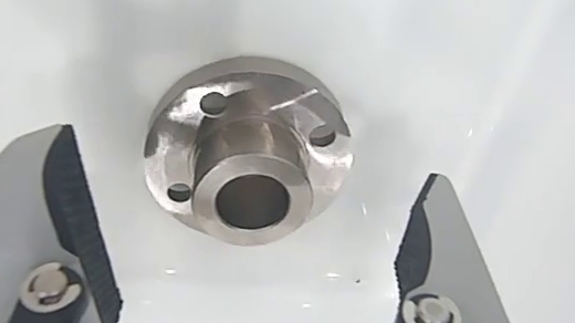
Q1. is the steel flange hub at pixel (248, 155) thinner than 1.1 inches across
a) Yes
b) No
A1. b)

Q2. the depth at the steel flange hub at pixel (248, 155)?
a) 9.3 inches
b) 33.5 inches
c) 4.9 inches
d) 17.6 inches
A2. c)

